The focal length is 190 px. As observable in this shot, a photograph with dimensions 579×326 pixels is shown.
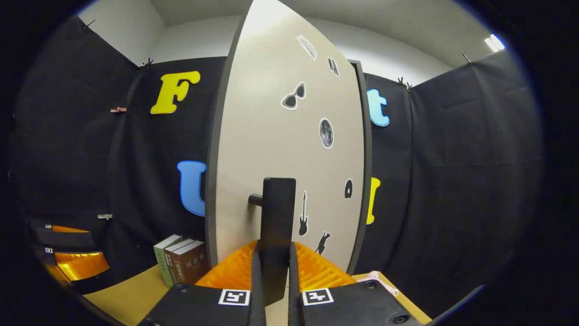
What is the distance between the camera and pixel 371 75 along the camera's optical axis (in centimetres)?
95.0

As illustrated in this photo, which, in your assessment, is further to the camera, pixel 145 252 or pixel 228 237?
pixel 145 252

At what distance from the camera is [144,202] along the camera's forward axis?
2.191ft

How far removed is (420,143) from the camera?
33.01 inches

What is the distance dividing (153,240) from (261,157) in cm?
96.7

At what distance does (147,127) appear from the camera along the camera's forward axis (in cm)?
68.5

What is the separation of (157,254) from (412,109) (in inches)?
58.04

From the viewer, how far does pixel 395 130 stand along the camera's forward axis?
0.93m

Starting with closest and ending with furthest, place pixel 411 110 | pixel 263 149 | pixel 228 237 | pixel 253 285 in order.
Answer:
pixel 253 285
pixel 228 237
pixel 263 149
pixel 411 110

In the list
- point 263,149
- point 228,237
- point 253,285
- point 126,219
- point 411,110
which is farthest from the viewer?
point 411,110

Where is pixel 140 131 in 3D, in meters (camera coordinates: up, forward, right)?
(0.180, 0.676, -0.759)

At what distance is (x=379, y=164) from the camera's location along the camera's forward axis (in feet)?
2.98

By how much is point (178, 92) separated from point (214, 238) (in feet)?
2.90

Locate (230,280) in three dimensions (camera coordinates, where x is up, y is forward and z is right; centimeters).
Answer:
(-8.0, 8.2, -3.3)

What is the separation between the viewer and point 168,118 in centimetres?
70.0

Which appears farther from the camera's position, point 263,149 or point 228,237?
point 263,149

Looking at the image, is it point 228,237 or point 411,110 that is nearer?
point 228,237

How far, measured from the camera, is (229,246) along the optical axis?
5.36 inches

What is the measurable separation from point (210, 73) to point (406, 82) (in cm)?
127.4

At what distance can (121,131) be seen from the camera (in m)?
0.64

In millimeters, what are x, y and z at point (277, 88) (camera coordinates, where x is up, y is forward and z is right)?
(97, 191, -12)

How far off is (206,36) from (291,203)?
132.8 cm

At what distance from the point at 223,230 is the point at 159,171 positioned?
0.78 m
